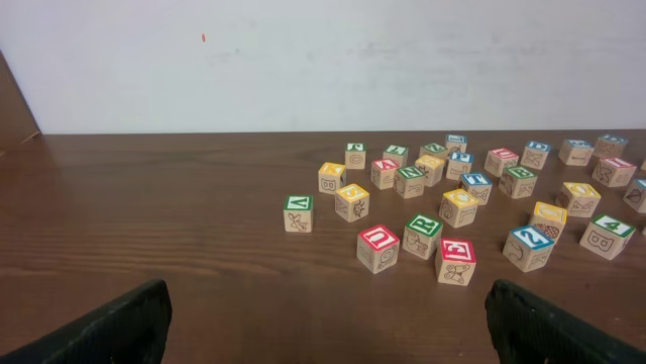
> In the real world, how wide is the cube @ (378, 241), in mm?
approximately 46 mm
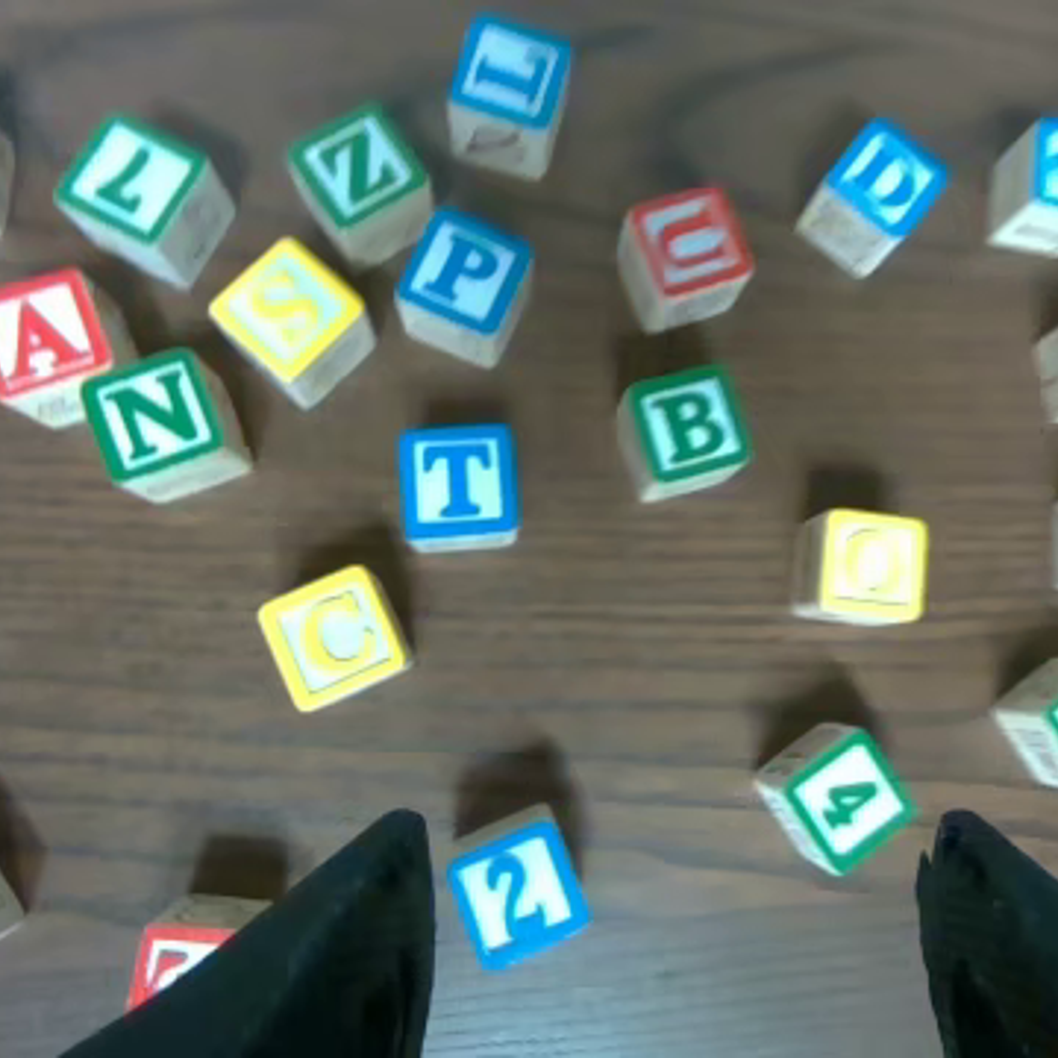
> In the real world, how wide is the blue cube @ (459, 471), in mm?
approximately 30 mm
